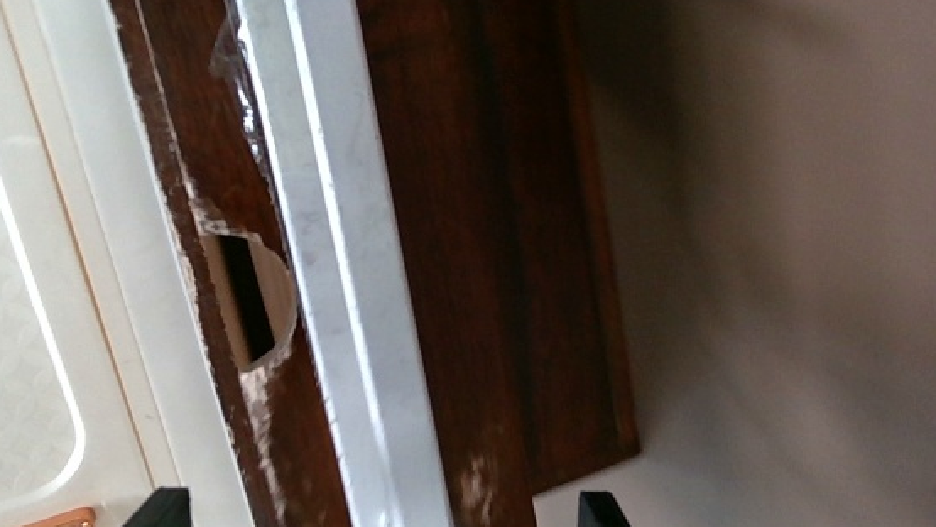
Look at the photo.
(1) Gripper needs to face the white bar handle @ (340,232). What's the shift across and up/down?
Solution: Left: 0 inches, up: 2 inches.
